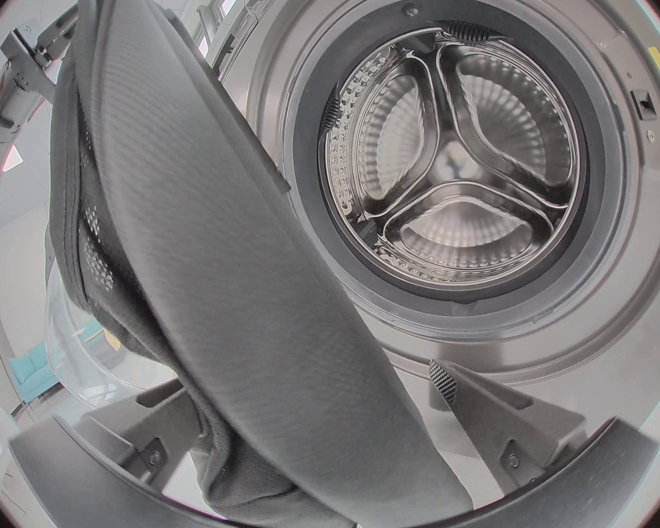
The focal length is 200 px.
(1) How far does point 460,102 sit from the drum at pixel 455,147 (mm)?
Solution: Approximately 91 mm
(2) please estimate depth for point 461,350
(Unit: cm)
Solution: Approximately 18.0 cm
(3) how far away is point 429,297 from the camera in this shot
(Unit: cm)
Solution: Approximately 23.5 cm
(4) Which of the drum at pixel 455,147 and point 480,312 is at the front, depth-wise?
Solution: Point 480,312
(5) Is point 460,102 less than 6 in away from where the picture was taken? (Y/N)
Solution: N
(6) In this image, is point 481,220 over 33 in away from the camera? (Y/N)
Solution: N
